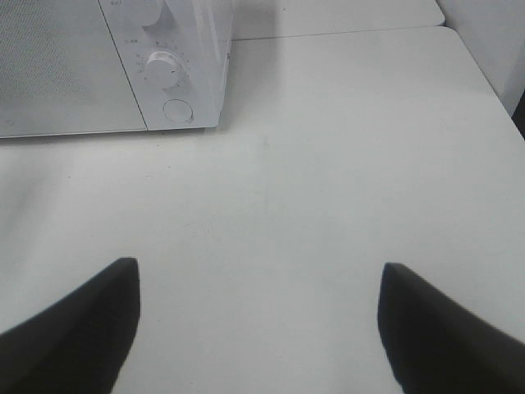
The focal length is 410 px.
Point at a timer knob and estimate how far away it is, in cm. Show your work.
Location: (165, 67)
Endpoints: (152, 83), (176, 56)
Size in pixels = sqrt((176 - 152)^2 + (83 - 56)^2) = 36 px
True size ≈ 3.9 cm
Depth = focal length * true size / size in pixels = 410 * 3.9 / 36 = 44.4 cm
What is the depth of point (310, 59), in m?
0.625
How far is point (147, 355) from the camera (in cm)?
35.0
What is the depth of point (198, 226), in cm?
43.3
